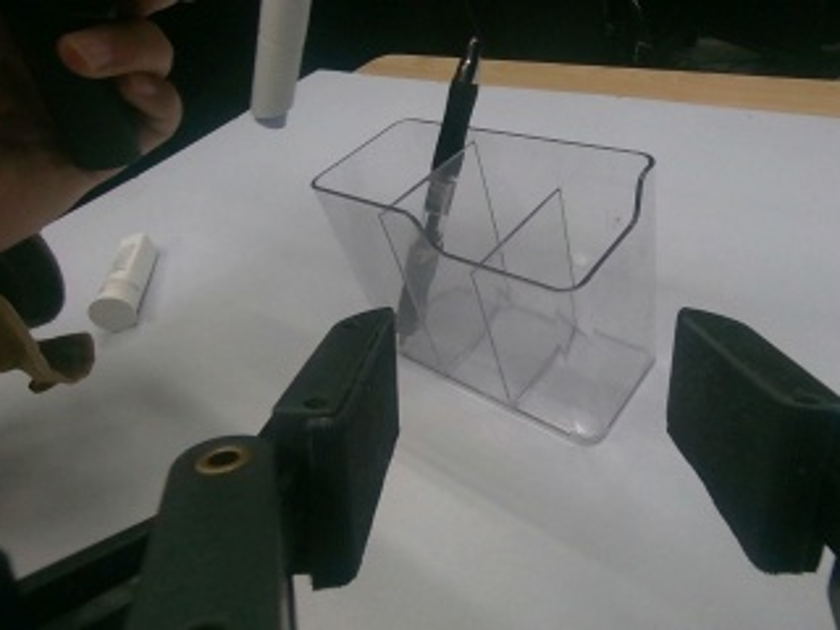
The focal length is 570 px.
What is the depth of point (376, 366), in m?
0.087
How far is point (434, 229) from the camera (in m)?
0.248
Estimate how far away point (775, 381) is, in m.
0.071
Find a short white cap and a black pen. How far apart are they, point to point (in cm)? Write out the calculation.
Short white cap: pixel (122, 282), depth ~ 37.8 cm
Black pen: pixel (450, 119), depth ~ 23.7 cm
Offset across the image ~ 23.2 cm
Depth offset = 37.8 - 23.7 = 14.1 cm
Total distance = sqrt(offset across the image**2 + depth offset**2) = sqrt(23.2**2 + 14.1**2) = 27.1 cm
